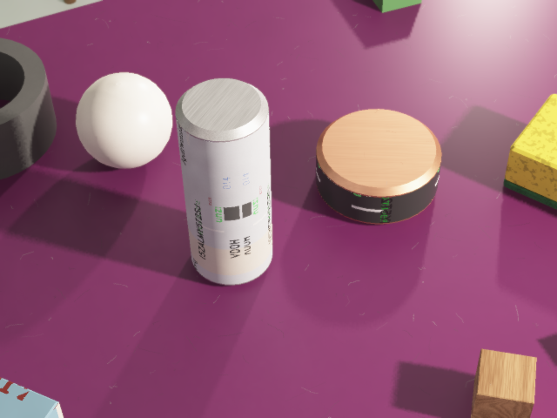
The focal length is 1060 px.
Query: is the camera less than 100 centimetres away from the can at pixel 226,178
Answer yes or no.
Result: yes
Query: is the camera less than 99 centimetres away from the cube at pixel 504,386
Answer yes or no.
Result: yes
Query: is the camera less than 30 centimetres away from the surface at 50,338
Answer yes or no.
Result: no
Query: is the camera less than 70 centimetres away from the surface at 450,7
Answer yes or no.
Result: no
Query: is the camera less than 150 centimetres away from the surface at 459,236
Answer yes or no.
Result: yes
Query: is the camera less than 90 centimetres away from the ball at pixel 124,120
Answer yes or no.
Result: yes
